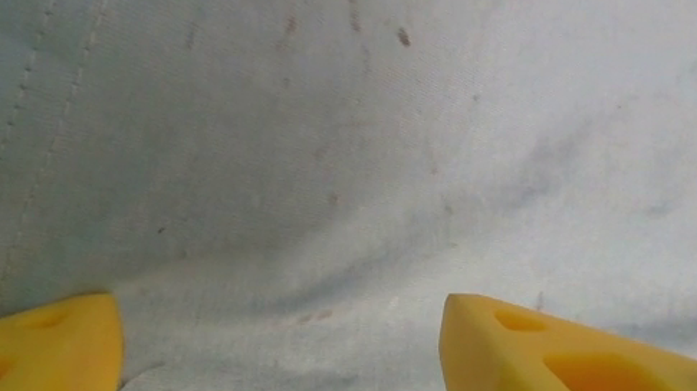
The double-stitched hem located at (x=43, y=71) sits 9 cm from the camera.
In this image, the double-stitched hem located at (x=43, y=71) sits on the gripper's left.
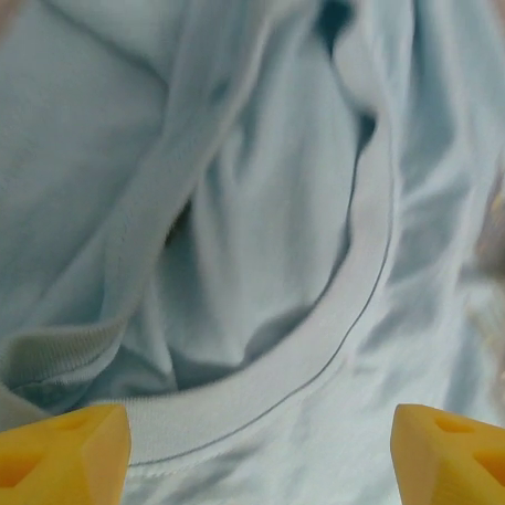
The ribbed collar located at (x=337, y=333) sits 18 cm from the camera.
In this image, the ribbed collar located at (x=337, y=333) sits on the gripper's right.
